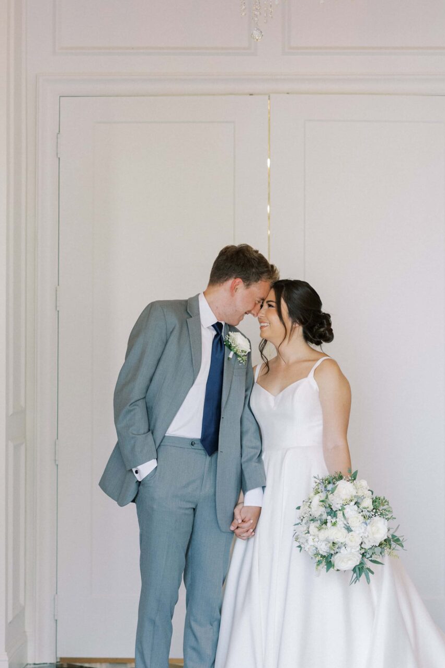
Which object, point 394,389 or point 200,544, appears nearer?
point 200,544

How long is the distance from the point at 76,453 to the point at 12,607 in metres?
0.76

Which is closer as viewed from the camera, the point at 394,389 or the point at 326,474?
the point at 326,474

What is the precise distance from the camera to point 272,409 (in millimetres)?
4938

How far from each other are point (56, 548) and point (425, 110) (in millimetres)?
2706

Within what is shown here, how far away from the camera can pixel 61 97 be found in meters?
6.09

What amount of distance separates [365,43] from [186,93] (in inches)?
34.5

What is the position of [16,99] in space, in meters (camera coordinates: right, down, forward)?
(-0.94, -1.07, 5.86)

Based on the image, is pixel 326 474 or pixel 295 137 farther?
pixel 295 137

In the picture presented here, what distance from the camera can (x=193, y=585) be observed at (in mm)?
4838

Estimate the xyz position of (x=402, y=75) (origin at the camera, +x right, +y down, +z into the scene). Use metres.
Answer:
(0.85, -1.22, 6.01)

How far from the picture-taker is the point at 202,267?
6.06m

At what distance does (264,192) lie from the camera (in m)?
6.06

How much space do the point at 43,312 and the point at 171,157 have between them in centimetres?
95

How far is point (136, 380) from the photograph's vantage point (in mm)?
4686

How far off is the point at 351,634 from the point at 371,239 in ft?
6.94

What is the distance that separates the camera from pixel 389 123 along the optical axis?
6037mm

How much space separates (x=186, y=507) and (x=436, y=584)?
5.87 ft

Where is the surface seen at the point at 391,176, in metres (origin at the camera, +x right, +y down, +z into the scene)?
(0.80, -0.75, 6.05)

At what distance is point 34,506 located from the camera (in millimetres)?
6064

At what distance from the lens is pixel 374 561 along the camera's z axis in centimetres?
458
